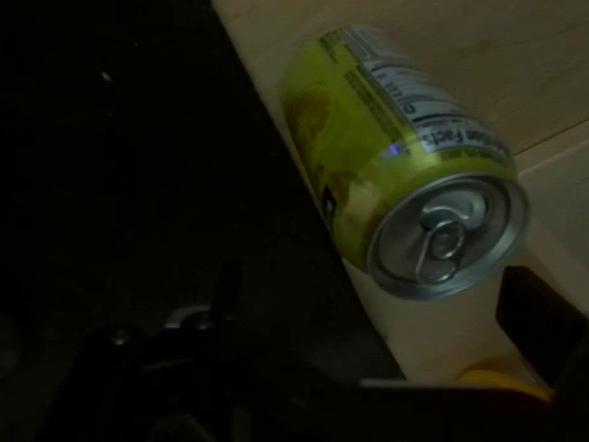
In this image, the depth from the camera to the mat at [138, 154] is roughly 9.7 inches.
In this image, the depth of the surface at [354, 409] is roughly 3.0 inches.
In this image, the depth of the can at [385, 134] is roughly 5.9 inches.
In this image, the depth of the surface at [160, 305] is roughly 12.3 inches.
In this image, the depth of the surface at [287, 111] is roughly 8.7 inches.
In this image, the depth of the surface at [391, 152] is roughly 5.7 inches.
